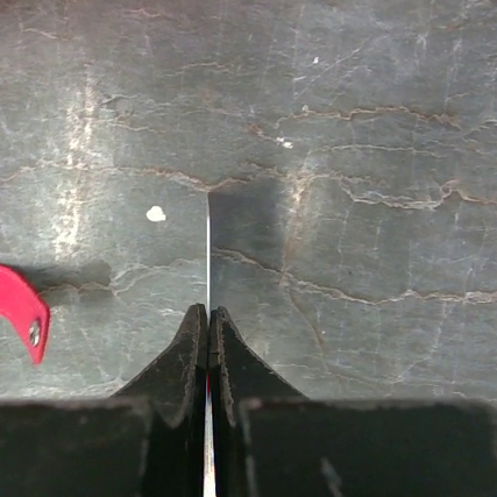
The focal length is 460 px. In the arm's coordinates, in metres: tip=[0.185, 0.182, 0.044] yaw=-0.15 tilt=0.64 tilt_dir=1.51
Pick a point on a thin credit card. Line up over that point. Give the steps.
Thin credit card: pixel (207, 250)
Where the gripper would land: (214, 285)
Offset right in the image ~ -0.002 m
Offset up in the image ~ 0.015 m
Image right, in the arm's axes = (cos(yaw), sin(yaw)) = (cos(-0.15), sin(-0.15)) = (0.989, -0.149)
Image up, in the arm's axes = (-sin(yaw), cos(yaw)) = (0.149, 0.989)
Move = offset right * image right + offset up * image up = -0.002 * (0.989, -0.149) + 0.015 * (0.149, 0.989) = (0.000, 0.015) m
Target = tip + move = (0.185, 0.182) + (0.000, 0.015) = (0.185, 0.197) m
Distance to move = sqrt(0.000**2 + 0.015**2) = 0.015 m
Lined up to begin with (within 0.02 m)? 0.015 < 0.02, so yes
